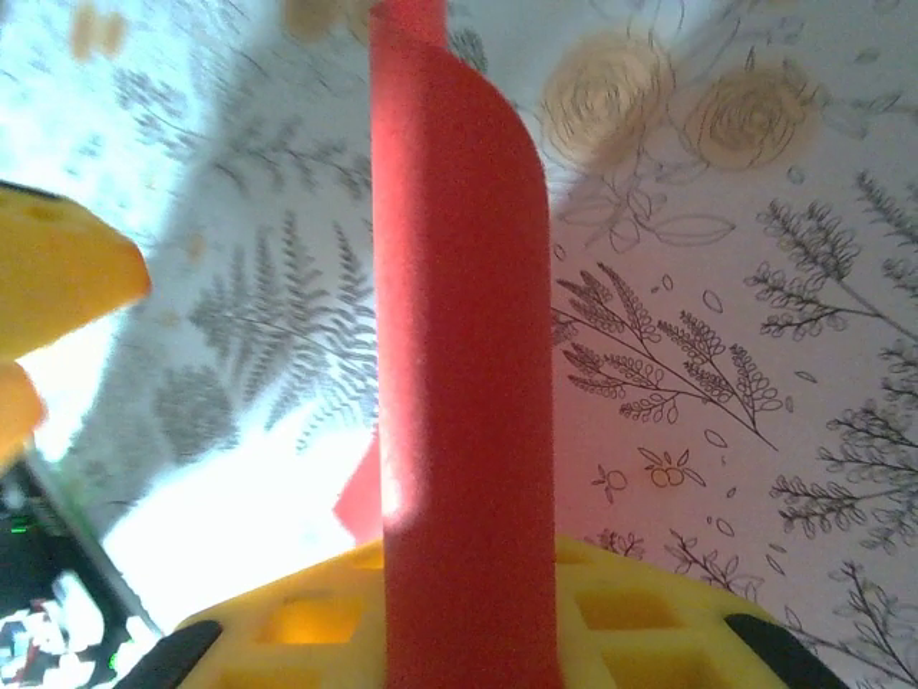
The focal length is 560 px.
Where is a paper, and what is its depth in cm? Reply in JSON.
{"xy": [459, 359], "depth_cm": 4.8}
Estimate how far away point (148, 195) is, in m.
0.308
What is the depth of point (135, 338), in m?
0.315
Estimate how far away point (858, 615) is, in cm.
13.3
